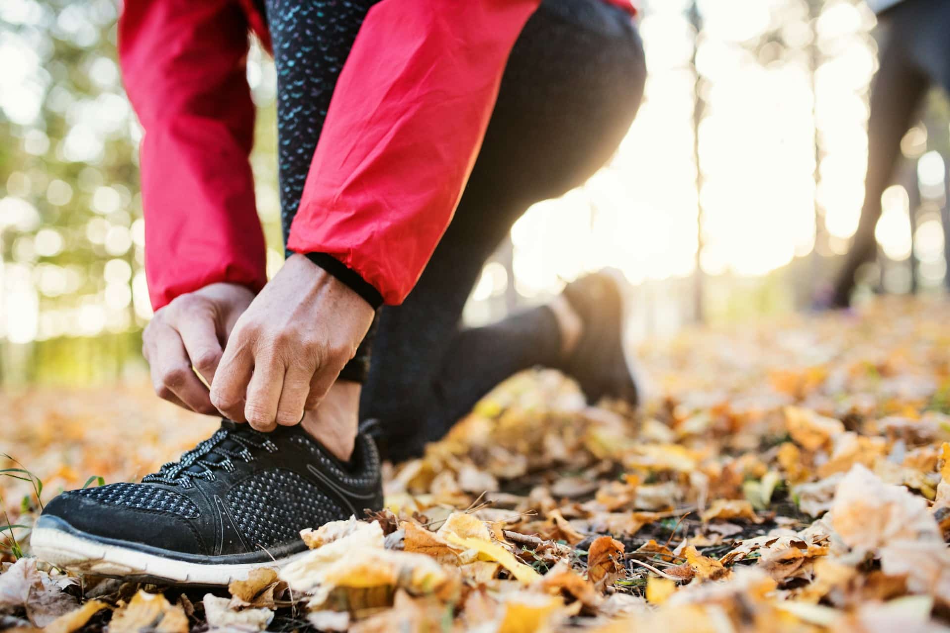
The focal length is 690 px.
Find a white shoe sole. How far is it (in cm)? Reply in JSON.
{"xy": [136, 562], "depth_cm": 50.5}
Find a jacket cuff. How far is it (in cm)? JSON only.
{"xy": [347, 277], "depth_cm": 55.3}
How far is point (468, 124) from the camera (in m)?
0.602
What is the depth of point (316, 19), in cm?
69.4
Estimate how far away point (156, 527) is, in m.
0.523
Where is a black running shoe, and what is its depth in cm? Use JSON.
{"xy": [210, 509], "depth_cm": 55.9}
